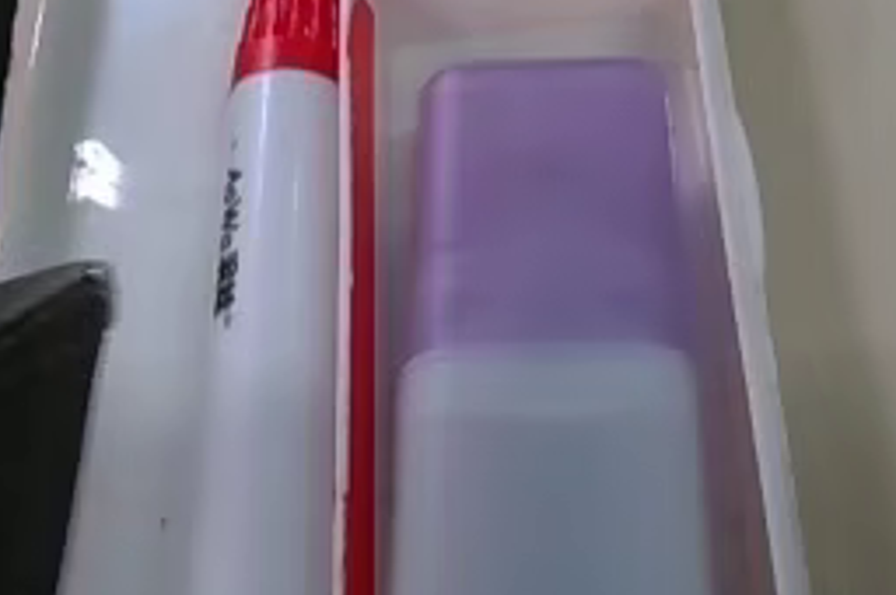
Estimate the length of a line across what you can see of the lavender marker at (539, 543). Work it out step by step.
Actual size ≈ 2.7 cm
Opposite edges: (394, 539), (709, 549)
Size in the image = √((709 − 394)² + (549 − 539)²) = 315 px
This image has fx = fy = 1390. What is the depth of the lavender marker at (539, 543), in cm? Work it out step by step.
Depth = focal length × actual size / size in the image = 1390 × 2.7 / 315 = 11.9 cm
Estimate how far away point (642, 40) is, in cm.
15.5
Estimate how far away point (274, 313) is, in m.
0.14
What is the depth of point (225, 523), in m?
0.13
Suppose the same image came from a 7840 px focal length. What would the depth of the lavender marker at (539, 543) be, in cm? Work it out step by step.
Depth = focal length × actual size / size in the image = 7840 × 2.7 / 315 = 67.2 cm
